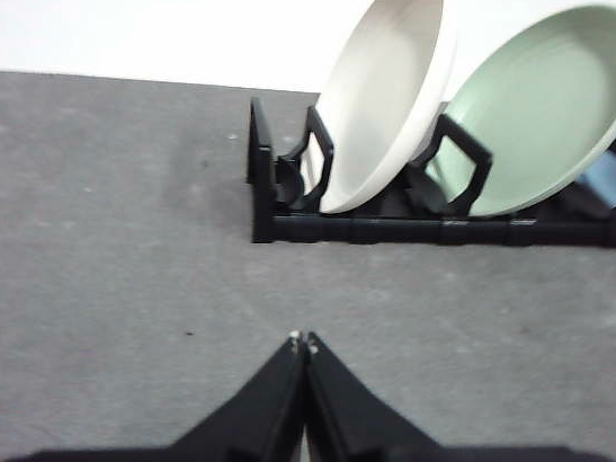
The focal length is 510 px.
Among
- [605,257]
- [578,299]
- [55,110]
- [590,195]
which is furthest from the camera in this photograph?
[55,110]

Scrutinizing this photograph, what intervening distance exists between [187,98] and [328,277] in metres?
0.404

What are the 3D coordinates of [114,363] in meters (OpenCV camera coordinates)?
(-0.104, 0.071, 0.273)

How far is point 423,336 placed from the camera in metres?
0.323

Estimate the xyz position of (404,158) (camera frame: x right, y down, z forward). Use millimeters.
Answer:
(63, -47, 335)

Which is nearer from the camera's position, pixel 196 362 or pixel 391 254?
pixel 196 362

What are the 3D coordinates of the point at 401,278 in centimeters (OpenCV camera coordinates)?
(6.9, 3.5, 37.5)

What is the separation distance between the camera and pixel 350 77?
470 mm

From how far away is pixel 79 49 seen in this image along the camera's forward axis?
0.684 meters

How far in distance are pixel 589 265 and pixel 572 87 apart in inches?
5.90

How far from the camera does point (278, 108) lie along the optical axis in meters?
0.681

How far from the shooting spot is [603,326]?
0.351 metres

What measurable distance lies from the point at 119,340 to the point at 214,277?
0.080 metres

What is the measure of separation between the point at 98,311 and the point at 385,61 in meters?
0.301

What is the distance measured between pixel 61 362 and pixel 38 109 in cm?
40.3

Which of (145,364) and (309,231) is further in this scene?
(309,231)

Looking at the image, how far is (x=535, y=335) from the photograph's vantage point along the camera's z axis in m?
0.335

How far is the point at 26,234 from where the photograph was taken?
36.4 centimetres

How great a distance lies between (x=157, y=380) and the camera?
26.8cm

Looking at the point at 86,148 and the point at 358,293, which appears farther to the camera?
the point at 86,148

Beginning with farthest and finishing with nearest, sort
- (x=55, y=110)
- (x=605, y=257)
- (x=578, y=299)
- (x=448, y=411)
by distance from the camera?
(x=55, y=110), (x=605, y=257), (x=578, y=299), (x=448, y=411)

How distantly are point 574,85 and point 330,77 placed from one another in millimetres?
209

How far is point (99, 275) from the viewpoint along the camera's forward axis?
335mm
